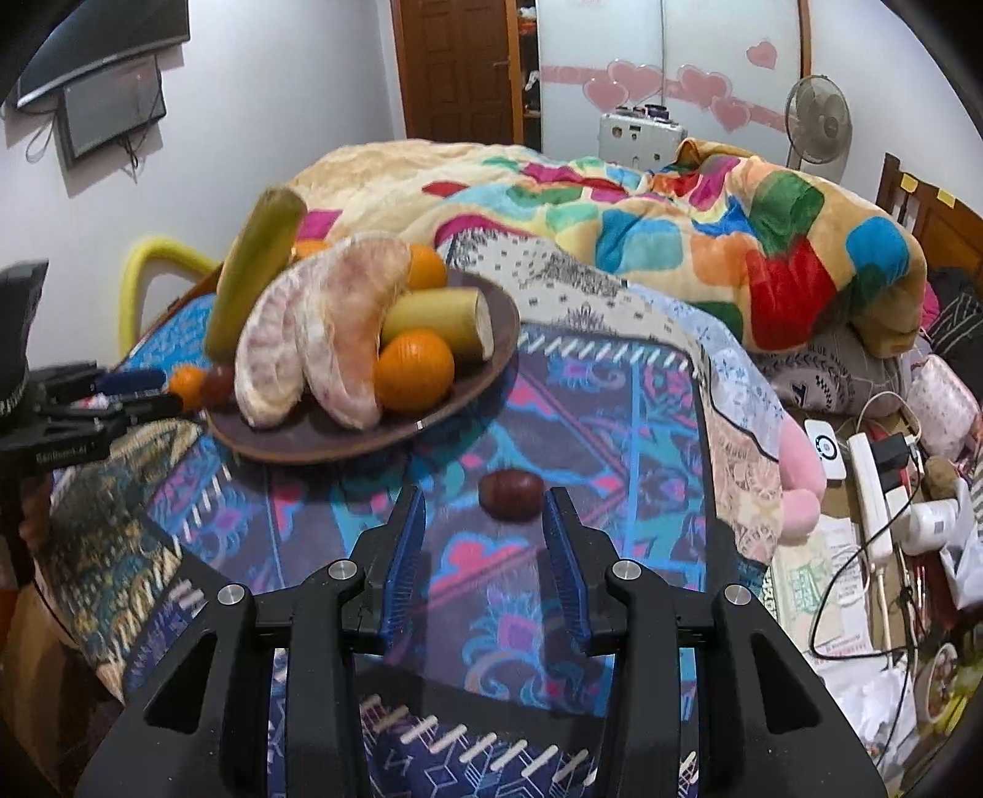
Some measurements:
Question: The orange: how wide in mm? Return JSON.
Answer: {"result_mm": 35}

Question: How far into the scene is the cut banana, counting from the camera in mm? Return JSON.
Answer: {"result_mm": 173}

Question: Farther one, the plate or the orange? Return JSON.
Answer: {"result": "plate"}

